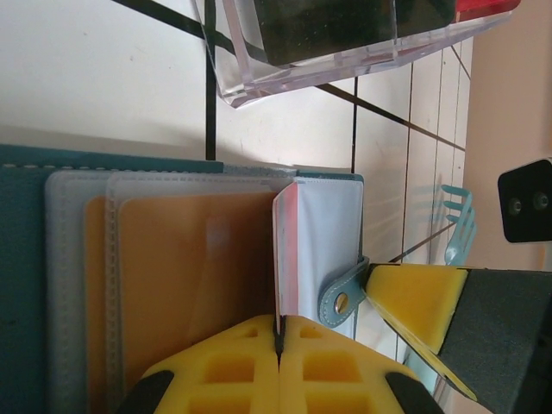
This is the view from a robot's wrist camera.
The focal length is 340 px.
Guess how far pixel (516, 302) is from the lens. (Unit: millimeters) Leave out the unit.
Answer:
131
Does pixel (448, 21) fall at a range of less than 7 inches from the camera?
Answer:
Yes.
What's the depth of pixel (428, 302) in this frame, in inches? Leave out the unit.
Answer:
5.4
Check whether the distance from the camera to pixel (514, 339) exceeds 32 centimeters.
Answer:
No.
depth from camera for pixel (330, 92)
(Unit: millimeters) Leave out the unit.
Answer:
153
